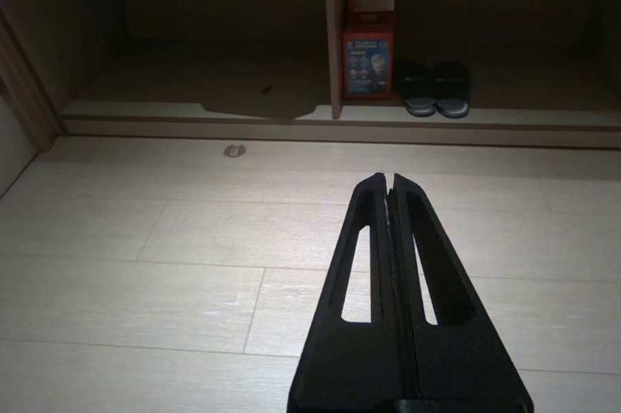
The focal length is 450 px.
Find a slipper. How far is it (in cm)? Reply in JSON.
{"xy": [452, 82], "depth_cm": 126.7}
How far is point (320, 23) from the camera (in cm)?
151.1
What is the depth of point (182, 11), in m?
1.52
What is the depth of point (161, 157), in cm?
121.2
